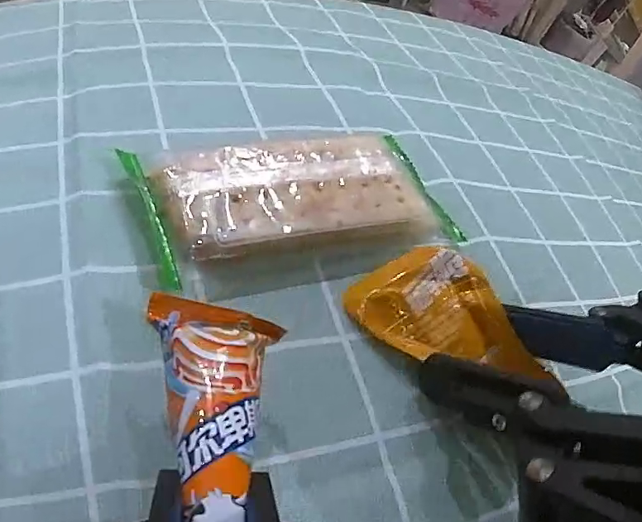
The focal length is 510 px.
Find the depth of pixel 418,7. 162.6 centimetres.
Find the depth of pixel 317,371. 16.6 centimetres.
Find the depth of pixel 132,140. 20.7 centimetres.
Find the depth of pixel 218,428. 10.6 centimetres.
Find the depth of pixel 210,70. 25.6 centimetres.
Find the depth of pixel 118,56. 24.5 centimetres.
